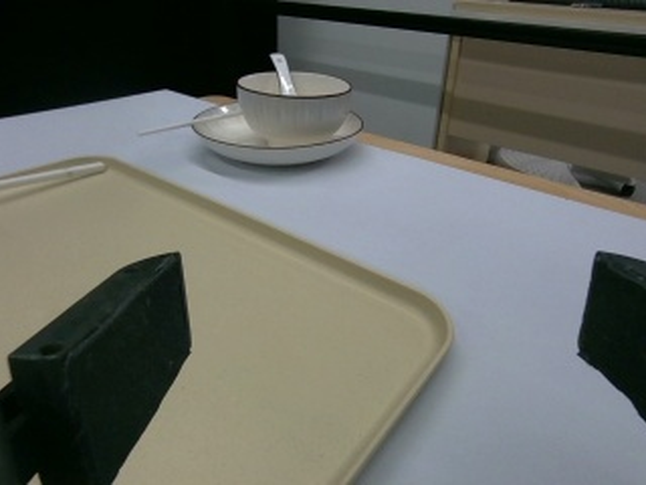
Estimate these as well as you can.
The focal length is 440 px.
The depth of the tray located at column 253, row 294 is 26.3 cm.
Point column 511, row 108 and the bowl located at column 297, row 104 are 112.7 cm apart.
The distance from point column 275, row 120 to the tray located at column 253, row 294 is 20.5 cm.
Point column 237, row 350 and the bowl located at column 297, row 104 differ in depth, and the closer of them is point column 237, row 350.
